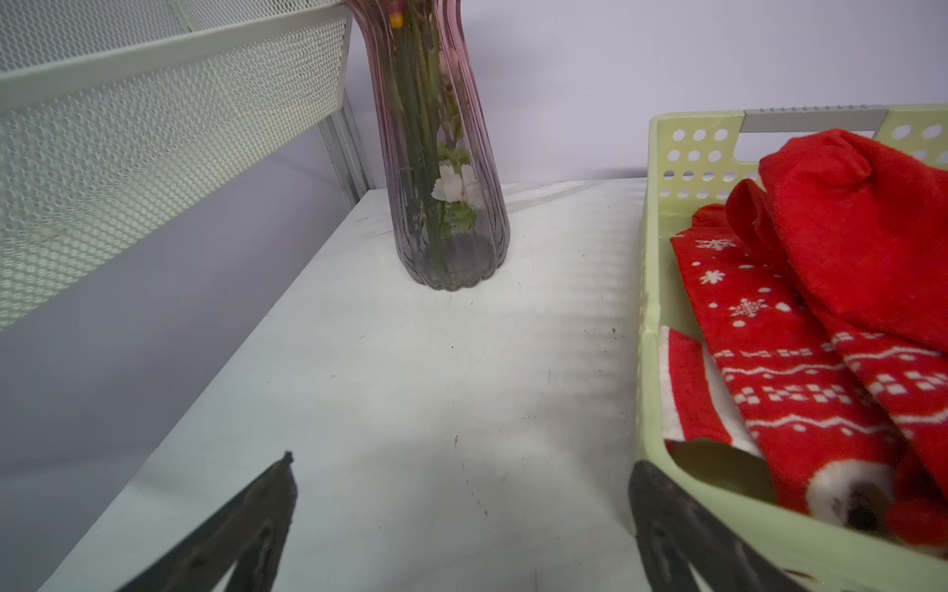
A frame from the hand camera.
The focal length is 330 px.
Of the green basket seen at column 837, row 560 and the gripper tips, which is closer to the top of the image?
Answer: the gripper tips
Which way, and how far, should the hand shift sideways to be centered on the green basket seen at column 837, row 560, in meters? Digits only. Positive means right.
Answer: 0.084
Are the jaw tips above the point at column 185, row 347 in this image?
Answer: no
